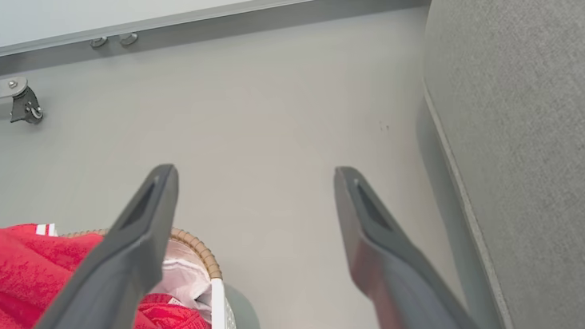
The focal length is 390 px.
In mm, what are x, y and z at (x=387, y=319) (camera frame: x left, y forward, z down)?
(-18, 80, 30)

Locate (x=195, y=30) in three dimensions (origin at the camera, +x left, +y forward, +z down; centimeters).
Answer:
(19.5, 75.7, -26.9)

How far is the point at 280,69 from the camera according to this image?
666mm

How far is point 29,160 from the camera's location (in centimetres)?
61.9

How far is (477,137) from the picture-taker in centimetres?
32.9

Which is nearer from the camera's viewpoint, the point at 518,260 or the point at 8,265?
the point at 8,265

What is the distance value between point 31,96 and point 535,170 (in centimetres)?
73.7

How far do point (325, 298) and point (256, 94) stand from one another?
338 millimetres

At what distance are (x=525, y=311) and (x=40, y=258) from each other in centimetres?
32.4

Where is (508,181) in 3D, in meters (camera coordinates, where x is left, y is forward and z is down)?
(-0.146, 0.287, 0.011)

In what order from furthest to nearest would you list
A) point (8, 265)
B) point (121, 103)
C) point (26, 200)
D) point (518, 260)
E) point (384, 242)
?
point (121, 103), point (26, 200), point (518, 260), point (8, 265), point (384, 242)

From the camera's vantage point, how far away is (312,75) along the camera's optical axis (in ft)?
2.124

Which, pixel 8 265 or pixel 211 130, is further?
pixel 211 130

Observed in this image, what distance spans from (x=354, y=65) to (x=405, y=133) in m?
0.155

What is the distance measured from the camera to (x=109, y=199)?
0.558 m

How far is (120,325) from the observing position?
2.68 inches

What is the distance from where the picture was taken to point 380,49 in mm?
662

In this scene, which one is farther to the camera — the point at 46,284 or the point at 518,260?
the point at 518,260

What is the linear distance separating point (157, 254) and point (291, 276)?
403 millimetres

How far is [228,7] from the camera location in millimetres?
665

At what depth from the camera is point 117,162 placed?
23.41 inches

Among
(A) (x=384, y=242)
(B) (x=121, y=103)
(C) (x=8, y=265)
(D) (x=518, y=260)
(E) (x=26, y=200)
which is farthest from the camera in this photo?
(B) (x=121, y=103)

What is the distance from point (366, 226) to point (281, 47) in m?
0.647
